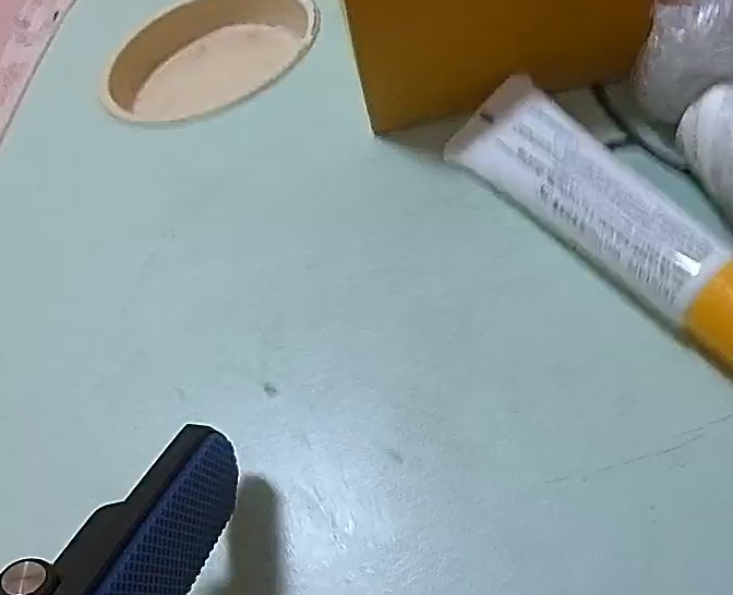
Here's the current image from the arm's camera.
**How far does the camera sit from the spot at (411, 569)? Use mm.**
Approximately 111 mm.

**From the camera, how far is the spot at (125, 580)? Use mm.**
It's 81 mm away.

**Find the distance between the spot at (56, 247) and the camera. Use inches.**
Estimated at 6.9 in.

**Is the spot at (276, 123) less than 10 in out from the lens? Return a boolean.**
True

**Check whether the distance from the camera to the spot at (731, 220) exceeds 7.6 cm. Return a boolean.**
True

